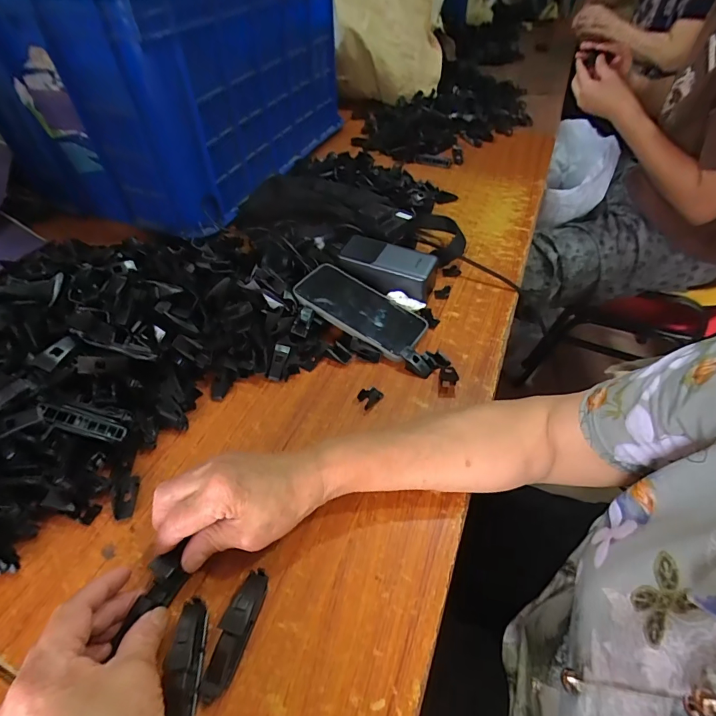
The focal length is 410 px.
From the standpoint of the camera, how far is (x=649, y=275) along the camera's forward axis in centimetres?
86.1

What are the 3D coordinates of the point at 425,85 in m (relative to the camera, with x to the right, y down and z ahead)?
(0.185, -0.752, 1.139)

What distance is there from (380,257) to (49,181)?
584 mm

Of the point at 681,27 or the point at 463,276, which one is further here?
the point at 681,27

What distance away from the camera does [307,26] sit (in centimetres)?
72.9

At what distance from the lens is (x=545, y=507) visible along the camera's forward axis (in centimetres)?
46.5

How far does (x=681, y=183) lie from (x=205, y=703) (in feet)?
3.48

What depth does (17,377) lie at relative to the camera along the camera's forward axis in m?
0.37

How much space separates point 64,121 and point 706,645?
0.86 m

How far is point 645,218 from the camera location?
0.90 metres

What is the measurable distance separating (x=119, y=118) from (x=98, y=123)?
0.145 ft

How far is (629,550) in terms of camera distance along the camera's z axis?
0.796ft

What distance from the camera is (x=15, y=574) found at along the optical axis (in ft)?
1.08

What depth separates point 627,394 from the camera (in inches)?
11.30

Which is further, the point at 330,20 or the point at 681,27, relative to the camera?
the point at 681,27

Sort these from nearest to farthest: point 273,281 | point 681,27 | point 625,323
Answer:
point 273,281 → point 625,323 → point 681,27

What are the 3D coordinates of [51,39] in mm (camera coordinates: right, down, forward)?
(-372, -388, 502)

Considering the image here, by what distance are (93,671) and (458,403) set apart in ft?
1.17

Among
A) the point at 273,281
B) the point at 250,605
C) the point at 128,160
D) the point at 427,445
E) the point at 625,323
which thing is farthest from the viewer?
the point at 625,323

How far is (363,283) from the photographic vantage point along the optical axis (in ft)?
1.79

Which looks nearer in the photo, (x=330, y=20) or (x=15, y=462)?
(x=15, y=462)

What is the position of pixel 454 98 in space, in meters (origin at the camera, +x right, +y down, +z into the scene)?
(0.255, -0.686, 1.092)

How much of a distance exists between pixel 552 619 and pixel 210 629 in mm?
299
